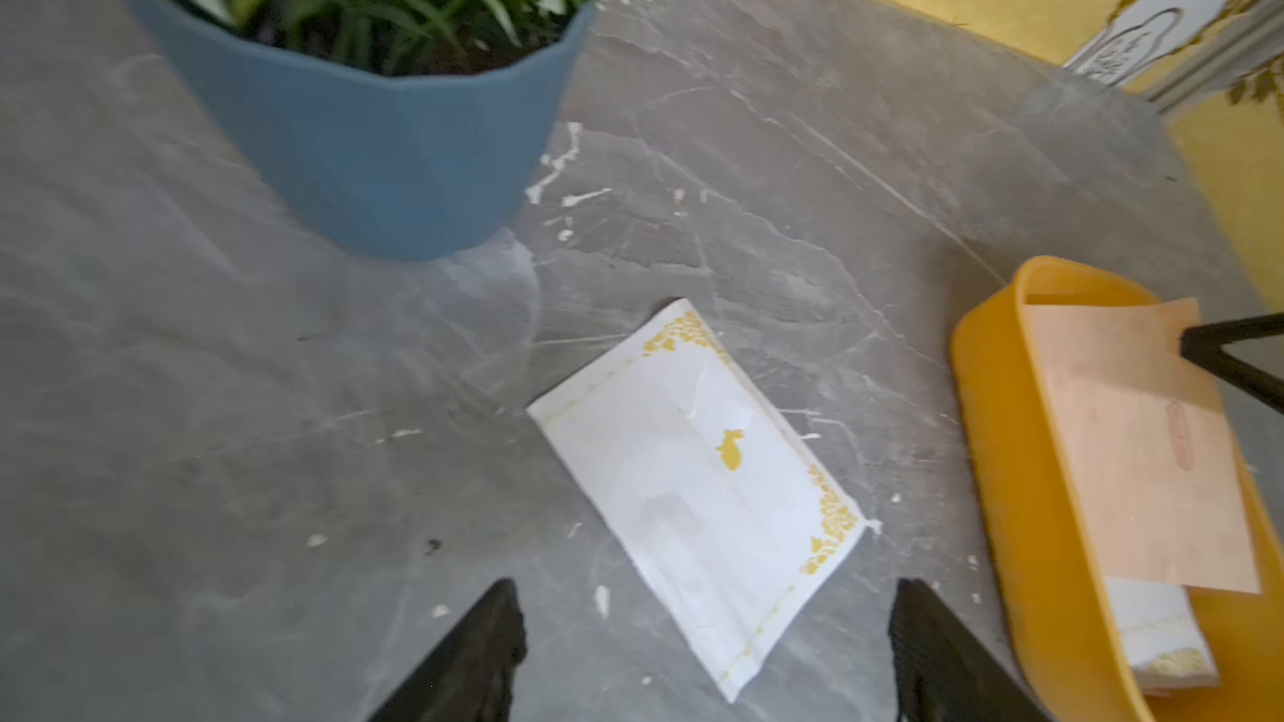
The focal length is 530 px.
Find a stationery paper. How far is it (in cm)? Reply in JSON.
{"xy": [730, 516], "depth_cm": 24.3}
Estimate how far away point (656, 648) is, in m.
0.21
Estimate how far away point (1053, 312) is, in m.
0.29
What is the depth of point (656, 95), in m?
0.34
